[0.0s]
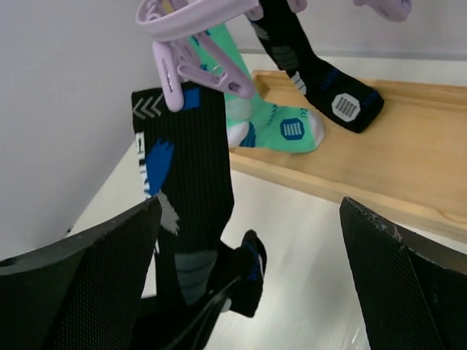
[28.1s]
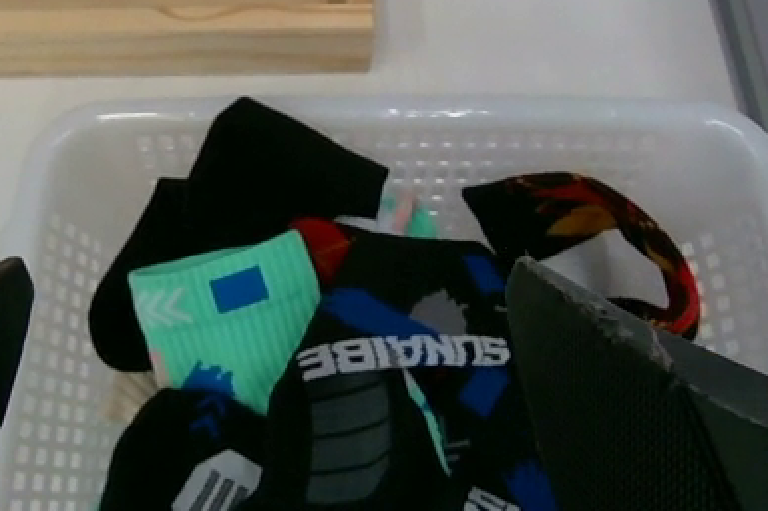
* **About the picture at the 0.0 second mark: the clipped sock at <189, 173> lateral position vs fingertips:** left: 1.9 in
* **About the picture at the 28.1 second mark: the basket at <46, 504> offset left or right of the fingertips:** left: 3.8 in
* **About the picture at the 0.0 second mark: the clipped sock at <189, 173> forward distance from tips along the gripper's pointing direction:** 2.7 in
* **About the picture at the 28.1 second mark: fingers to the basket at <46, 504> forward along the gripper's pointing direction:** 0.8 in
